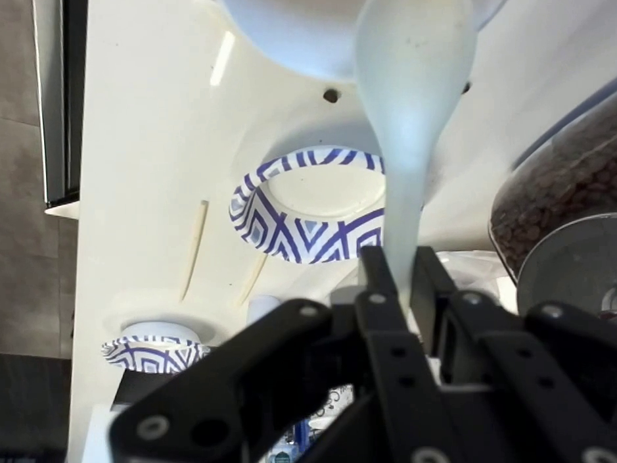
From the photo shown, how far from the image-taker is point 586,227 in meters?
0.25

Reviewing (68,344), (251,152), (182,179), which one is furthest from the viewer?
(68,344)

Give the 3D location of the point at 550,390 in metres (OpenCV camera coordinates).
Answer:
(0.044, 0.029, 0.087)

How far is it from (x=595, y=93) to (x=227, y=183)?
27.1cm

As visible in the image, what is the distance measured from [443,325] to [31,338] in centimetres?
393.3

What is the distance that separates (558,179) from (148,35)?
0.26 m

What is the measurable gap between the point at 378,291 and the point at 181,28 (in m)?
0.22

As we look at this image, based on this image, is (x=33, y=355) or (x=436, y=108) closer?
(x=436, y=108)

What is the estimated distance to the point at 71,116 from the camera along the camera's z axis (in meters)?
0.41

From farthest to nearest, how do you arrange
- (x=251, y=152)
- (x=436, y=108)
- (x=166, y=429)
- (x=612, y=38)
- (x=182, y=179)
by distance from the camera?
(x=182, y=179) > (x=251, y=152) > (x=612, y=38) > (x=436, y=108) > (x=166, y=429)

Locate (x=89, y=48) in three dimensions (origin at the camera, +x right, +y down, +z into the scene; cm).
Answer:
(-13.1, -11.0, 28.9)

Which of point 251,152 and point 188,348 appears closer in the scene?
point 251,152

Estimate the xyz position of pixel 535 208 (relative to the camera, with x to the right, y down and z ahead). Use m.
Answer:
(0.142, -0.014, 0.302)

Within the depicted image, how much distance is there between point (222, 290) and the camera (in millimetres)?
572

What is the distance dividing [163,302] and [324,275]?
212mm

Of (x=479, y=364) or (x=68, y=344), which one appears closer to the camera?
(x=479, y=364)

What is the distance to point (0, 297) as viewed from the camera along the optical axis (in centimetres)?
280.8

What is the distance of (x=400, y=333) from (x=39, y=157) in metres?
1.91

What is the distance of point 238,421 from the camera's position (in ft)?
0.29

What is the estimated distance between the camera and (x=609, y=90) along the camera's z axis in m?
0.31

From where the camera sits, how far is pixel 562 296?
10.62 inches

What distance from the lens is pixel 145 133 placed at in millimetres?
350

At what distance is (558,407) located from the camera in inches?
3.18
